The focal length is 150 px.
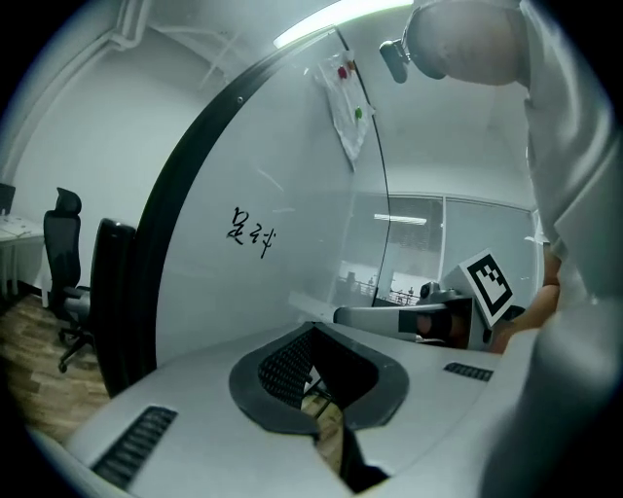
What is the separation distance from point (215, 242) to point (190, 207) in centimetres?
2.9

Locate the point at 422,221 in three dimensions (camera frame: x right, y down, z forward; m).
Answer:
(1.342, -0.363, 1.501)

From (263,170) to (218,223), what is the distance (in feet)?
0.196

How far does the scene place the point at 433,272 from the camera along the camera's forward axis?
4.391 ft

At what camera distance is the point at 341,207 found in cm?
25.8

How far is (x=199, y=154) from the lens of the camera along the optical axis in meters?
0.070

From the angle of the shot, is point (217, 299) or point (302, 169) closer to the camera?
point (217, 299)

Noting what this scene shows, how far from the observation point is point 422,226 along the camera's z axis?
4.904 ft

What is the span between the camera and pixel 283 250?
0.505 feet

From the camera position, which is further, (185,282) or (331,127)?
(331,127)

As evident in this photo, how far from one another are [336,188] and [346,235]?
10.4cm

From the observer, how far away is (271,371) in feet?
0.195

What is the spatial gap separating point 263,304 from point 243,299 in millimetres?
27

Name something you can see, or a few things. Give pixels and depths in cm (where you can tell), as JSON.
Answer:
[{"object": "office chair", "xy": [63, 272]}, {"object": "small scribble", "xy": [247, 231], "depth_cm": 11.5}]

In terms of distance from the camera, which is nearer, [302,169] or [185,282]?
[185,282]

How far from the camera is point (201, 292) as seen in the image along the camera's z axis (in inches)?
3.49

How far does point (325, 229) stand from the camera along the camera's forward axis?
0.222m

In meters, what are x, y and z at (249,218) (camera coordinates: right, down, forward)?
(-0.050, -0.027, 0.114)
